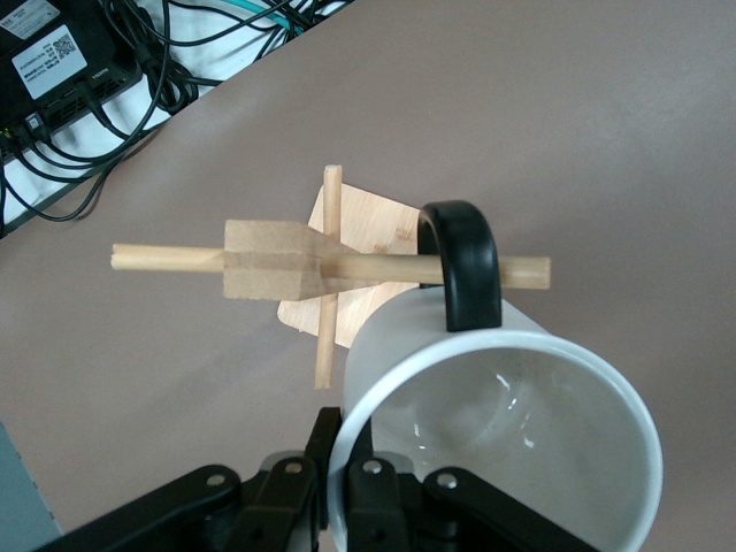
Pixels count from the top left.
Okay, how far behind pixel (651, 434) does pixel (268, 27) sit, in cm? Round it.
Around 37 centimetres
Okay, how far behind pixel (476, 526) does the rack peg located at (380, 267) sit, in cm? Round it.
Around 7 centimetres
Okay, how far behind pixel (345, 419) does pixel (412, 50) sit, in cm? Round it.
Around 35 centimetres
